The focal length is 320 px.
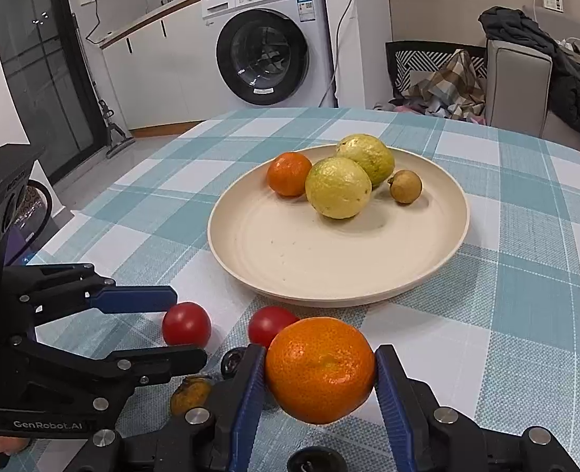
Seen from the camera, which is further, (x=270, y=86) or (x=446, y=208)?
(x=270, y=86)

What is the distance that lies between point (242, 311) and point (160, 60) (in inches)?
84.33

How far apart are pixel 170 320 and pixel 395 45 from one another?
186.5cm

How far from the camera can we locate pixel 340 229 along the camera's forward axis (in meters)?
0.258

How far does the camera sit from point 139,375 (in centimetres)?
12.7

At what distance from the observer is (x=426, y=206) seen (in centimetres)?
26.0

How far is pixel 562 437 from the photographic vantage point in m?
0.098

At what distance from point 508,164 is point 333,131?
0.237 meters

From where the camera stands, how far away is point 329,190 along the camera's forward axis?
0.240 metres

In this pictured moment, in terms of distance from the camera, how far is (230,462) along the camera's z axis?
6.1 cm

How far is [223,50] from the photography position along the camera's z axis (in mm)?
1411

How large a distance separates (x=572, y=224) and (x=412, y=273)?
18.4 centimetres

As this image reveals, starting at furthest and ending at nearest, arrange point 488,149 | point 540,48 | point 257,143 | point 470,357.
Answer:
point 540,48
point 257,143
point 488,149
point 470,357

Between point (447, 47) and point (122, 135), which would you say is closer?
point (447, 47)

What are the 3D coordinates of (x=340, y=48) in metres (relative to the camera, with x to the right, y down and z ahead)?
(0.203, -0.845, 1.258)

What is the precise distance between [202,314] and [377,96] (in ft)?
5.265

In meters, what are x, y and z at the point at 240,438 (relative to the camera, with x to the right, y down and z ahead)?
(-0.014, 0.051, 0.070)

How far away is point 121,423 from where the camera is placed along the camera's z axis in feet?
0.517

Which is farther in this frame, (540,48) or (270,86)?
(270,86)

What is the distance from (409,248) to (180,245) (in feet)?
0.653

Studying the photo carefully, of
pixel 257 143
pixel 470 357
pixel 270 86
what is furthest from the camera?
pixel 270 86

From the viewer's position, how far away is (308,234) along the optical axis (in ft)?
0.856

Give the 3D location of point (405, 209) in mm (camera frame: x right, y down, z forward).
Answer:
(98, -24, 263)
